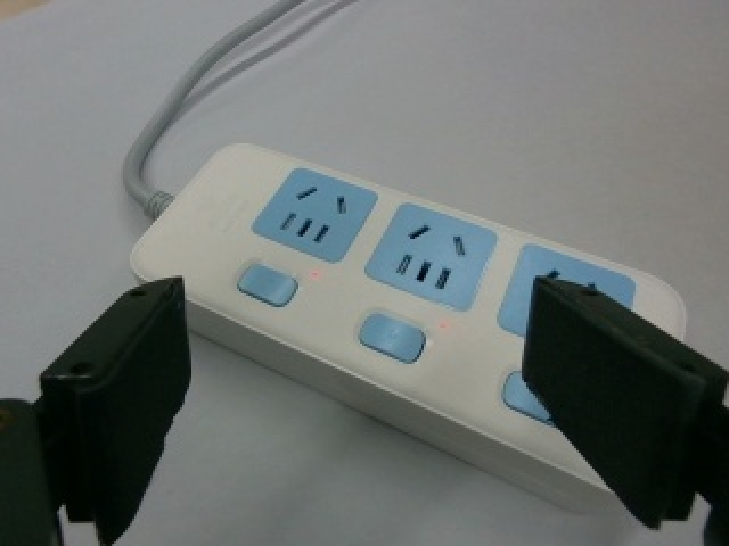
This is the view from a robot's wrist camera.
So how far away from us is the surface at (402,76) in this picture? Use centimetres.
26.6 cm
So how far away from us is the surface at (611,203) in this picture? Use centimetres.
21.7 cm
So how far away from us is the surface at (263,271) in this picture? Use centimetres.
15.5 cm
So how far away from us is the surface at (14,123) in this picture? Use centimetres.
23.8 cm
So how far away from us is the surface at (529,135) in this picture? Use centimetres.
24.0 cm
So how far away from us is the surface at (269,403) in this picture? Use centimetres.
16.1 cm
